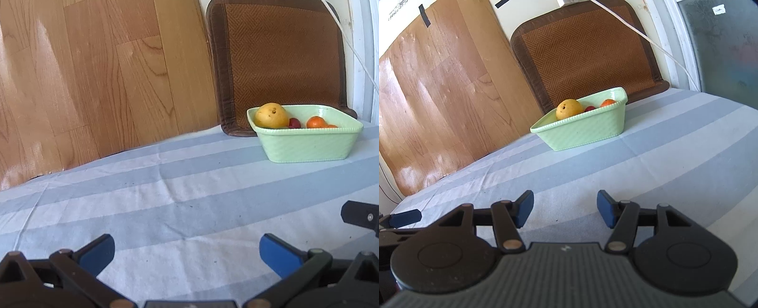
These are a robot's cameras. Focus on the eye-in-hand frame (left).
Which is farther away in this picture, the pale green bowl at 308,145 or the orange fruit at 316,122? That would be the orange fruit.
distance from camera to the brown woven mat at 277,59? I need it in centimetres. About 46.5 centimetres.
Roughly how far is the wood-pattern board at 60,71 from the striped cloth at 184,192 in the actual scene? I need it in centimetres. Straight line: 36.0 centimetres.
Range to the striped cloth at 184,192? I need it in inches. I'd estimate 11.2 inches.
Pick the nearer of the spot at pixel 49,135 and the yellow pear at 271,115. The yellow pear at 271,115, by the look of it.
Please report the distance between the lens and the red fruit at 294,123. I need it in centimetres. Roughly 40.1 centimetres.
